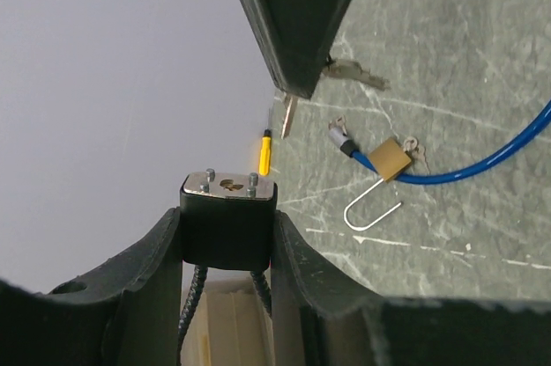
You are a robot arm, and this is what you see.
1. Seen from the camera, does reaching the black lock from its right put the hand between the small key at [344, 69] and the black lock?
yes
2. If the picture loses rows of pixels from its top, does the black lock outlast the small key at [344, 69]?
yes
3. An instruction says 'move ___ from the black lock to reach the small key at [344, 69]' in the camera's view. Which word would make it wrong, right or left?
left
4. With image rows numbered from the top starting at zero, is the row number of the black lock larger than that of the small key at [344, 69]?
yes
